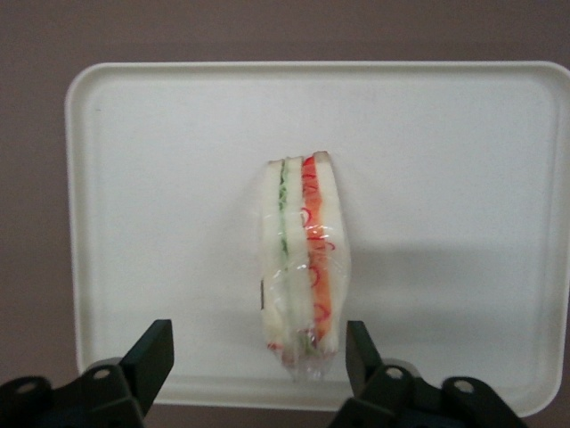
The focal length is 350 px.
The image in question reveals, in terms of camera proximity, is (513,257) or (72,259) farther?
(72,259)

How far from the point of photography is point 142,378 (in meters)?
0.120

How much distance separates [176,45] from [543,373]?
380 mm

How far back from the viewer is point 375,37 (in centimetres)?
25.3

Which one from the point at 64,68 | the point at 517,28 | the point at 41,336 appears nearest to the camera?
the point at 517,28

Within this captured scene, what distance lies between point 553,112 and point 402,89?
0.111 metres

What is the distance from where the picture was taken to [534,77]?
25.0 centimetres

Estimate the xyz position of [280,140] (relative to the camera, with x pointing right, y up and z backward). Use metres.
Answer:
(-0.005, 0.059, -0.263)

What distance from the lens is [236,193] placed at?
0.879 ft

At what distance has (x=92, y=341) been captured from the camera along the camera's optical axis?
0.937ft

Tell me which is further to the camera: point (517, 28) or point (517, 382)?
point (517, 382)

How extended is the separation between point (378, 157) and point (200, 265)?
16.1 centimetres

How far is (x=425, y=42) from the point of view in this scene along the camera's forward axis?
0.825 feet

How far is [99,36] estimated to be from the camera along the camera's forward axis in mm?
265

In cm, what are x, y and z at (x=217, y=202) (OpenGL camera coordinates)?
(-5.4, 1.2, -27.0)

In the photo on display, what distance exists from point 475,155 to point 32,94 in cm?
34.6

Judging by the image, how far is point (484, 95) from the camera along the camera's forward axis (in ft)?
0.829

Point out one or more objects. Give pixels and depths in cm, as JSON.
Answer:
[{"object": "sandwich", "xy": [302, 276], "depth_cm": 18.6}]
